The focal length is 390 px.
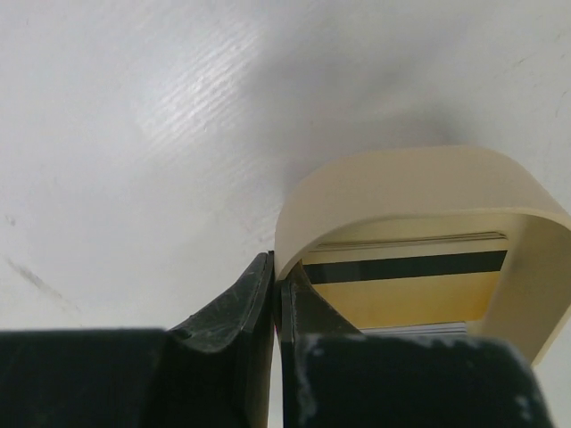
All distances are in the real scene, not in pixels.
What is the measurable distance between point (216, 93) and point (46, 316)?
0.575 feet

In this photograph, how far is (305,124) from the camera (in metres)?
0.184

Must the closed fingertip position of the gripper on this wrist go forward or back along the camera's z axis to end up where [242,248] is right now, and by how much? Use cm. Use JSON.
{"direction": "forward", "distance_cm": 6.6}

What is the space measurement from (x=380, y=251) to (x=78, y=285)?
0.178 m

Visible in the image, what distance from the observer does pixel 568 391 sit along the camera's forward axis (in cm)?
26.2

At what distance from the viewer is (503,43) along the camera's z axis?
167 mm

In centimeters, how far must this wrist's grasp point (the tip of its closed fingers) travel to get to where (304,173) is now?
6.1

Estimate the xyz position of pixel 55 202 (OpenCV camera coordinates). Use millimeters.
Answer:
(-121, -6, 205)

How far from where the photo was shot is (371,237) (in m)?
0.151

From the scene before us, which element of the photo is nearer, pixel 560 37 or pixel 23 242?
pixel 560 37

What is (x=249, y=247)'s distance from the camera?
8.45 inches

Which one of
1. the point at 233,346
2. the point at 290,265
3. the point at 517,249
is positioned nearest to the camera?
the point at 233,346

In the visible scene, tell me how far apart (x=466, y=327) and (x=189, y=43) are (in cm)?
17.7

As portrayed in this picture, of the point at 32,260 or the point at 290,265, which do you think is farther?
the point at 32,260

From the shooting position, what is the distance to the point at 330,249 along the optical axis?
15.5cm

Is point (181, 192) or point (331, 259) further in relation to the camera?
point (181, 192)

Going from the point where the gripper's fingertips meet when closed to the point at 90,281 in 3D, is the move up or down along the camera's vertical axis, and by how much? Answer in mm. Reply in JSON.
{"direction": "down", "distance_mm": 21}

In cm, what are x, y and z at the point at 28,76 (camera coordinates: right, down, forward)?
(-11.6, -6.2, 17.7)

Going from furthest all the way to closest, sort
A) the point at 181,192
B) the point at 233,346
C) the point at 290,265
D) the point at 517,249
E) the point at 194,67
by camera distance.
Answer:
the point at 181,192 → the point at 194,67 → the point at 517,249 → the point at 290,265 → the point at 233,346

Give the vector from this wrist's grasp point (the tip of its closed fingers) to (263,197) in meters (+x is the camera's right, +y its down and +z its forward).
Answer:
(-0.010, -0.027, 0.052)

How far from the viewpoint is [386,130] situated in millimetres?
185

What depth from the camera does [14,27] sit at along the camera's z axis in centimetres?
16.8

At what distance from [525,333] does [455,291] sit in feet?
0.098

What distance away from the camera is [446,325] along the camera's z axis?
173 millimetres

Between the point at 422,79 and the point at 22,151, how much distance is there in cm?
19.5

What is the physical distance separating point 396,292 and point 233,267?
96 millimetres

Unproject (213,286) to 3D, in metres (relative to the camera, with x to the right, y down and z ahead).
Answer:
(-0.042, 0.043, 0.227)
